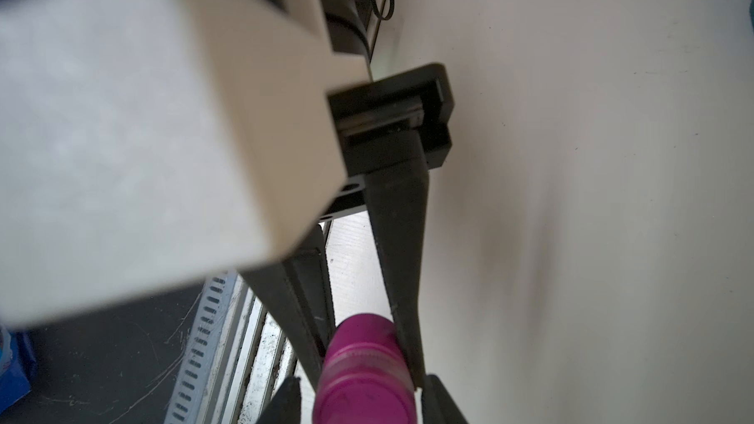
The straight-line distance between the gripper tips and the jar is 2 centimeters.
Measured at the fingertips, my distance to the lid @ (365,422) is 1 centimeter.
